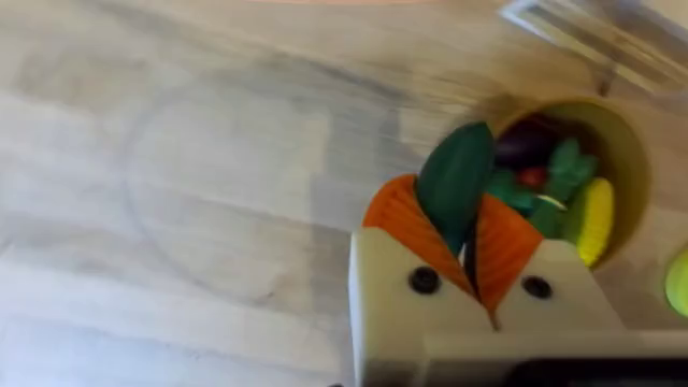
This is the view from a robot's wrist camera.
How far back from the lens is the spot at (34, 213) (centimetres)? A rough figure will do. 35 centimetres
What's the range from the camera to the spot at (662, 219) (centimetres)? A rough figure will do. 39 centimetres
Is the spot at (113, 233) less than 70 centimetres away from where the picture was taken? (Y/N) Y
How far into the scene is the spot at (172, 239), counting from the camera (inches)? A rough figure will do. 14 inches
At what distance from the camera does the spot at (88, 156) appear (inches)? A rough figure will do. 14 inches
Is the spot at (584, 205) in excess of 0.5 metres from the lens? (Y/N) N
